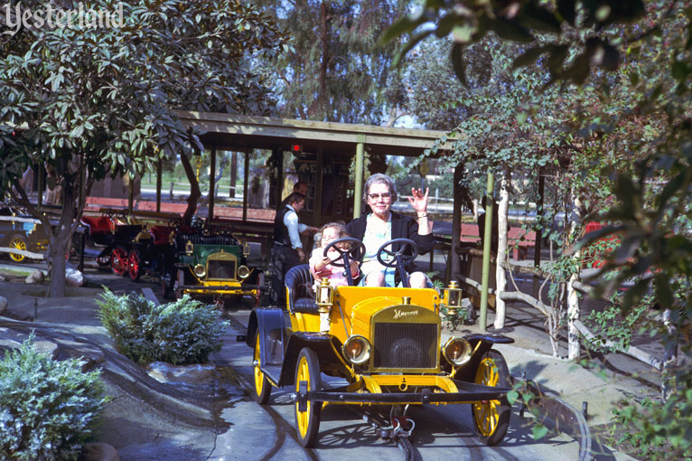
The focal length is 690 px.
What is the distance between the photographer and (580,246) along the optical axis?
141 cm

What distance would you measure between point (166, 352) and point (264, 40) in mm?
6499

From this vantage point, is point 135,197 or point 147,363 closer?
point 147,363

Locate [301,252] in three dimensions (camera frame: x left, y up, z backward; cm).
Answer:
(62, -31, -958)

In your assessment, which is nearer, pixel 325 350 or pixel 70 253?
pixel 325 350

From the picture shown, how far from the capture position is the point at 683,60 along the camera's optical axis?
5.46 ft

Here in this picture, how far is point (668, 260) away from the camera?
1359 millimetres

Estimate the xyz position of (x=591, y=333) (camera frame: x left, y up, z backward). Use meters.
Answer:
(-2.49, -1.04, -6.98)

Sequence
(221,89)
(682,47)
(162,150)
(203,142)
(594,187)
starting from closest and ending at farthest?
(682,47) → (594,187) → (162,150) → (221,89) → (203,142)

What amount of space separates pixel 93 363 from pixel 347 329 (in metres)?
1.92

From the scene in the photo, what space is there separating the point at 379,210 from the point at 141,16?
5244 mm

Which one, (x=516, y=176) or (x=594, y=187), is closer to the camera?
(x=594, y=187)

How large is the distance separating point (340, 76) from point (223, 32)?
14576 millimetres

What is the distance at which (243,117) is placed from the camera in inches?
372

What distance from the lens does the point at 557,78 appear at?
5.36 feet

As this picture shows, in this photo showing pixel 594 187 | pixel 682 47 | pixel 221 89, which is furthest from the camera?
pixel 221 89

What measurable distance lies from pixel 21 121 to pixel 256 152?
2533cm

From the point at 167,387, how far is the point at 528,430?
2.97m

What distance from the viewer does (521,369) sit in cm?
713

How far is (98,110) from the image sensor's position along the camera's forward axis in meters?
8.97

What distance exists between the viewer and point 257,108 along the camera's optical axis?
41.4ft

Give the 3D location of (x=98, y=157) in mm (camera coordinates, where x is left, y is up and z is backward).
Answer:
(3374, 993, -9383)

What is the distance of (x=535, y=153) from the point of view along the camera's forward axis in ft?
24.9
